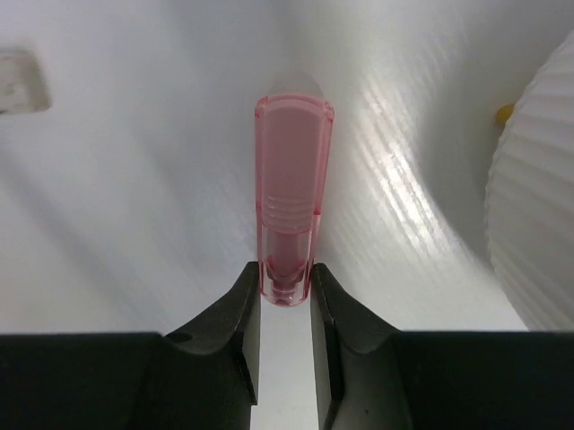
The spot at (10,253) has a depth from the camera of 167mm.
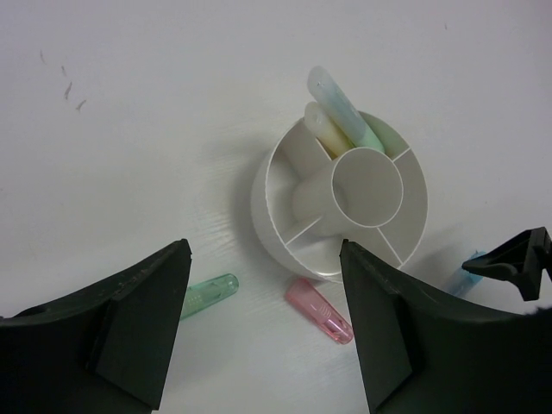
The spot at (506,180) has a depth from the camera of 447mm.
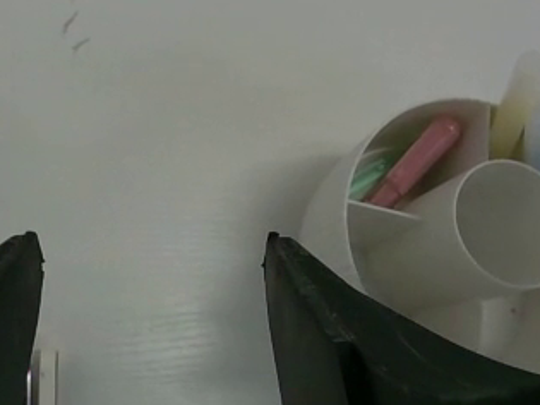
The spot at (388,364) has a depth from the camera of 80mm.
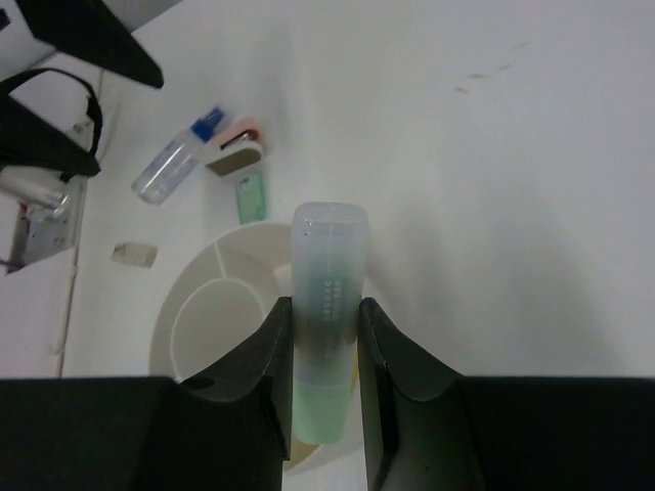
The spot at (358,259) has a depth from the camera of 130mm.
